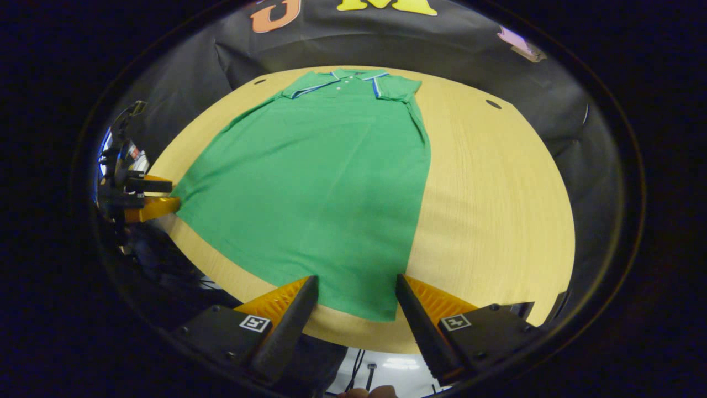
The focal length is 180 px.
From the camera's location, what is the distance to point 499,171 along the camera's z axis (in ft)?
0.648

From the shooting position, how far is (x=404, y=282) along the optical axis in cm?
12.3

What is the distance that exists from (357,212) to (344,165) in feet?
0.233

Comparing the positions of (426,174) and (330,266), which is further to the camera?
(426,174)

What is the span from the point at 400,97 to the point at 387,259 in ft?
1.110

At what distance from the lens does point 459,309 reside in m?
0.075

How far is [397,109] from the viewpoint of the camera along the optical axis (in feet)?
0.901

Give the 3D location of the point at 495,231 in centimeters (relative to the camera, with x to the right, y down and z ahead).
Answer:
(16.3, 3.7, 15.4)

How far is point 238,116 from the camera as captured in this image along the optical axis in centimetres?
28.4

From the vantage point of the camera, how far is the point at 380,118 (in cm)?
26.0

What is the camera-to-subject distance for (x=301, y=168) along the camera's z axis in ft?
0.685

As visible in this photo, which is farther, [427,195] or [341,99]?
[341,99]

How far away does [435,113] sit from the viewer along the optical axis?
0.898 feet

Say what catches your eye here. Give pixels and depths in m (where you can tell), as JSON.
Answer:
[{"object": "shirt", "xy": [320, 183], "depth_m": 0.196}, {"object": "table", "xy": [496, 210], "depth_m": 0.168}, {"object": "cable", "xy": [369, 376]}]

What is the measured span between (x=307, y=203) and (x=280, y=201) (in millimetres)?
33

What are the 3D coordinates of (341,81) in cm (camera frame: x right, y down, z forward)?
(-3.4, -36.5, 36.4)

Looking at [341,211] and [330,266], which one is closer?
[330,266]

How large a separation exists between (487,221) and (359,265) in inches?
6.08
